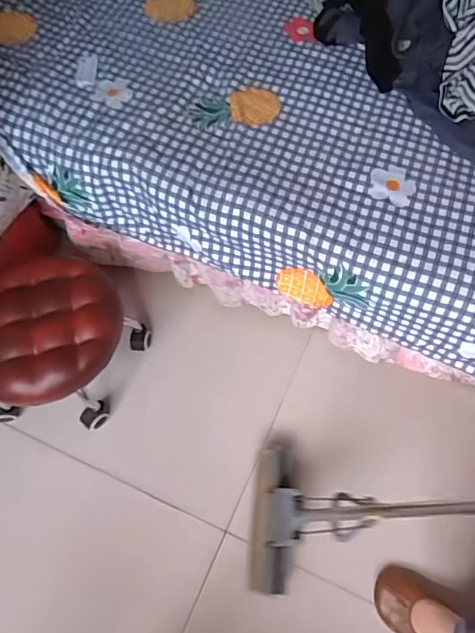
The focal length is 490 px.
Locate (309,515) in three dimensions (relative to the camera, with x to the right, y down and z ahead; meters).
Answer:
(0.143, 0.368, 0.963)

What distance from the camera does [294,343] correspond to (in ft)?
3.99

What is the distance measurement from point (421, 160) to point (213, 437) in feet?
2.49

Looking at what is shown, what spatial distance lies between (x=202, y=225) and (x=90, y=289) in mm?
303

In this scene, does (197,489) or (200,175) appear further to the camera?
(197,489)

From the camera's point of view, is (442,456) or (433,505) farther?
(442,456)

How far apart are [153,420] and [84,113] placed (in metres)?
0.69

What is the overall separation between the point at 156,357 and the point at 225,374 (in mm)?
172

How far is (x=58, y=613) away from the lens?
1042mm

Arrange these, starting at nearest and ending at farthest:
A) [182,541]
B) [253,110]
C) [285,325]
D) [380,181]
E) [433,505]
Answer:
[433,505]
[380,181]
[253,110]
[182,541]
[285,325]

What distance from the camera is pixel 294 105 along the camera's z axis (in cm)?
99.0

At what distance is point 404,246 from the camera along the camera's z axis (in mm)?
829

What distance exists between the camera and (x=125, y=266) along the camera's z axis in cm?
131.2

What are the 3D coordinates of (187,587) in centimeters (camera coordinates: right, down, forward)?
(-9.0, 52.7, 105.7)

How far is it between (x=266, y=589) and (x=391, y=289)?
0.63 m

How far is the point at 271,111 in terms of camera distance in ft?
3.25

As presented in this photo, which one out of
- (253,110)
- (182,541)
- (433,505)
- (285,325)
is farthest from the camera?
(285,325)

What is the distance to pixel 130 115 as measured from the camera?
3.302 feet

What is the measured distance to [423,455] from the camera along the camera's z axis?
44.37 inches

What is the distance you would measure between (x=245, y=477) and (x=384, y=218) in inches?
25.65

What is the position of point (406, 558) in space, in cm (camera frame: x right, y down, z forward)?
(35.2, 48.8, 103.0)

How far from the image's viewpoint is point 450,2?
34.03 inches

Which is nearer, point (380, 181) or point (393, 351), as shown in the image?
point (380, 181)
